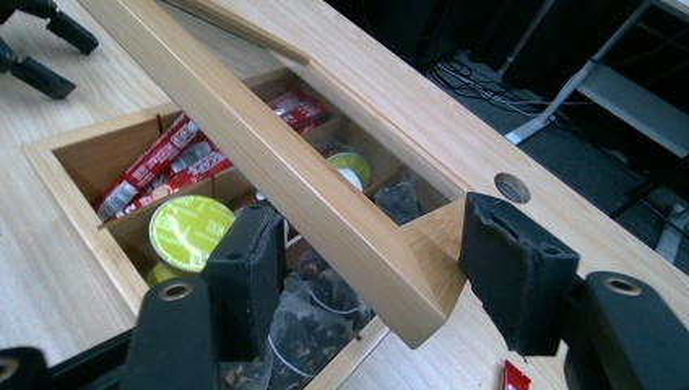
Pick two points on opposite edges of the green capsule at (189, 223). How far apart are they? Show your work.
Real size ≈ 5.0 cm
Edges: (164, 262), (207, 196)
Apparent size = sqrt((207 - 164)^2 + (262 - 196)^2) = 79 px
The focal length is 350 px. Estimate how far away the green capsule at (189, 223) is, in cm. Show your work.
Distance = focal length * real size / apparent size = 350 * 5.0 / 79 = 22.2 cm
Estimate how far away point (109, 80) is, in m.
0.366
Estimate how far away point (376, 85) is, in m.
0.495
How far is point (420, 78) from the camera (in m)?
0.540
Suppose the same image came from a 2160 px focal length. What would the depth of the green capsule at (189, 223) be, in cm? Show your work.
Distance = focal length * real size / apparent size = 2160 * 5.0 / 79 = 136.7 cm
